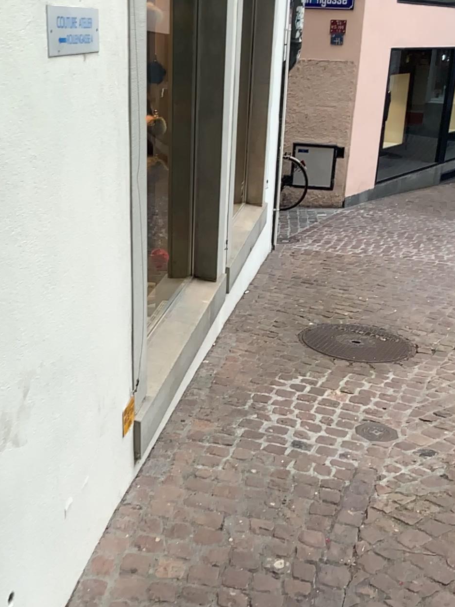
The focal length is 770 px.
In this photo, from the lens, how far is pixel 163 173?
4449 mm

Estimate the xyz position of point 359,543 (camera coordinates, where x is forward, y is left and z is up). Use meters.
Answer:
(2.67, -0.46, -0.84)

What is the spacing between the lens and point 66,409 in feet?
6.88

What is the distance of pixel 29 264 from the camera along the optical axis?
5.82 ft

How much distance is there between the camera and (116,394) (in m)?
2.71

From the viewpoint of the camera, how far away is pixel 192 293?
4.33 metres

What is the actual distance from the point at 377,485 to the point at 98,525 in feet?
3.79

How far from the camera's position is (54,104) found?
1857 millimetres

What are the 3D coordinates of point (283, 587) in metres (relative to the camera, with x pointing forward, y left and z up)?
(2.42, -0.18, -0.91)

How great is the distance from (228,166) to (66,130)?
100 inches

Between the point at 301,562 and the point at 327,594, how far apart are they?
0.18 m

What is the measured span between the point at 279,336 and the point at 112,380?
2229 millimetres

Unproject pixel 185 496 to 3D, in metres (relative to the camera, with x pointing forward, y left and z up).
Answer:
(2.89, 0.16, -0.73)

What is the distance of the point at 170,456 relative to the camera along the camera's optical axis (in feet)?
10.4

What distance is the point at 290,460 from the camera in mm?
3239

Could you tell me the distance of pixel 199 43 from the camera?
4.18 m
